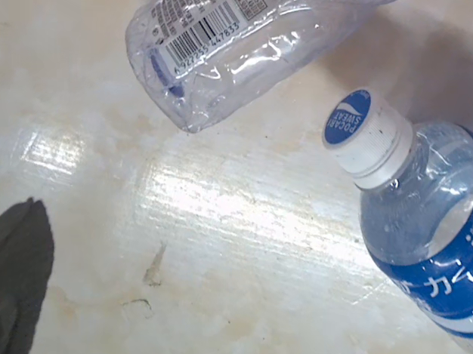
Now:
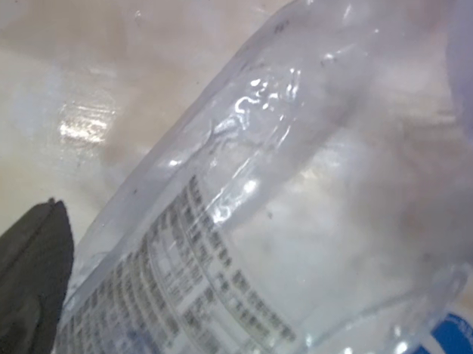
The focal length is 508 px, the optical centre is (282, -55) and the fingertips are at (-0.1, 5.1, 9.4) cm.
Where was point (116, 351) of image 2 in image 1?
[191, 1]
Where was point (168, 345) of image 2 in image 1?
out of view
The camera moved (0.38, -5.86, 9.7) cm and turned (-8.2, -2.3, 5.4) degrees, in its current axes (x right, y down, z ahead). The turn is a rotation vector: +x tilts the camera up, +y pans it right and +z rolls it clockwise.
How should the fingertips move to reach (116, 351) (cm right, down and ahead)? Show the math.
Match in image 1: (191, 1)
Lens distortion: small
With the camera's turn undone = (191, 1) rotated by (8.2, 2.3, -5.4) degrees = (215, -65)
Shift in y = -65 − 351 = -416 px
Pixels from centre = -65 − (-55) = -10 px
Depth = (focal length × move down − pixels from centre × move ahead) / shift = (508 × (-5.86) − (-10) × 9.7) / (-416) = (-2976.88 − (-97)) / (-416) = -2879.88 / (-416) = 6.9 cm
Right of the camera ≈ -2.3 cm
Down from the camera ≈ 5.2 cm
From the fingertips = (right, down, depth) − fingertips = (-2.3, 5.2, 6.9) − (-0.1, 5.1, 9.4) = (-2.2, 0.1, -2.5) cm
Would closing now pinch that exact spot? maybe
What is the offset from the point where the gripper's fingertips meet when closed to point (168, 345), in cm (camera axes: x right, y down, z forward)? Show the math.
Match in image 1: out of view, so can't triangulate
Depth ≈ 7.6 cm
Right of the camera ≈ -1.7 cm
Down from the camera ≈ 5.6 cm
From the fingertips = (right, down, depth) − fingertips = (-1.7, 5.6, 7.6) − (-0.1, 5.1, 9.4) = (-1.6, 0.5, -1.8) cm
Would closing now pinch that exact spot? yes
